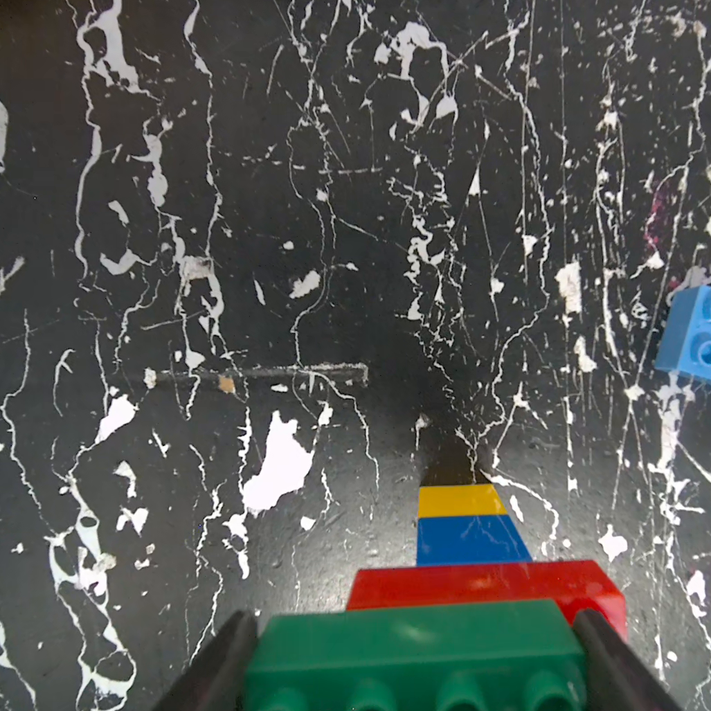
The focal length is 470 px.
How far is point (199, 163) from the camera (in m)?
0.20
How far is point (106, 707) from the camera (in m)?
0.20
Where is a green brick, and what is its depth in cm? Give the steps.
Pixel: (429, 702)
Edge pixels: (245, 706), (585, 699)
Size in the image = √((585 - 245)² + (706 - 699)²) = 340 px
True size ≈ 6.0 cm
Depth = focal length × true size / size in the image = 470 × 6.0 / 340 = 8.3 cm
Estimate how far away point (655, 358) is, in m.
0.19
